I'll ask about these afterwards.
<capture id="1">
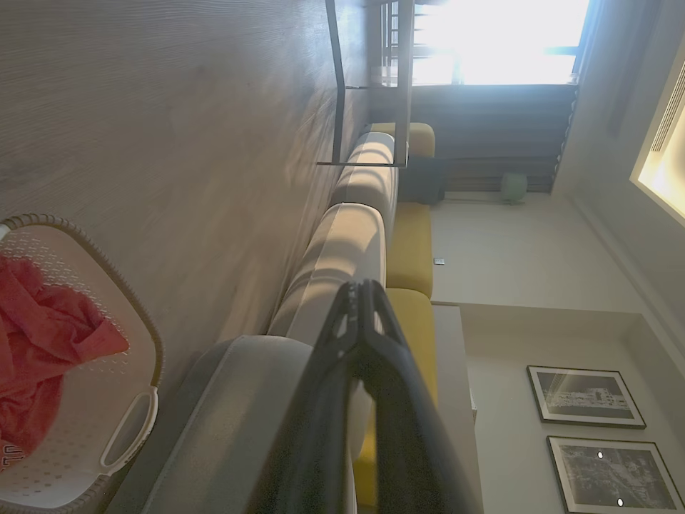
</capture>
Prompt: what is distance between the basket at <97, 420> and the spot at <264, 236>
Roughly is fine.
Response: 0.8 m

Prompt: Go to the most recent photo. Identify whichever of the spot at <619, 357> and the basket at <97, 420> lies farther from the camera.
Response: The spot at <619, 357>

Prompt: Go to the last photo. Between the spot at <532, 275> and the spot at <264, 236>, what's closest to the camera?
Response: The spot at <264, 236>

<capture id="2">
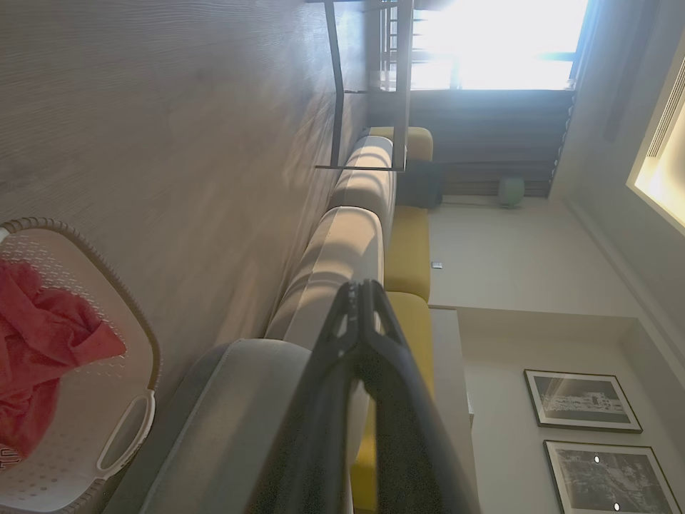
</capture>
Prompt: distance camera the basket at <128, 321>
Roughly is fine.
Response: 0.5 m

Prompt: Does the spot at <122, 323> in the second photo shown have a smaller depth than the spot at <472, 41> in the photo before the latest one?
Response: Yes

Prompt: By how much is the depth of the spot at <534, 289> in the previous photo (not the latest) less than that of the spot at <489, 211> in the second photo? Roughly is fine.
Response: 1.2 m

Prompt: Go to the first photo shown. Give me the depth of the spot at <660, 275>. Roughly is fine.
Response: 2.4 m

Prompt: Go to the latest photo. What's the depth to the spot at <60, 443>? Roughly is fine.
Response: 0.4 m

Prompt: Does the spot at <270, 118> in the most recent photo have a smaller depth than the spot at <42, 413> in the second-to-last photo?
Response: No

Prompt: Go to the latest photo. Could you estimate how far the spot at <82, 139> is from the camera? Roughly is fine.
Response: 0.5 m

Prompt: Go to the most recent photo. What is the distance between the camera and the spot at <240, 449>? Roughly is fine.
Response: 0.6 m

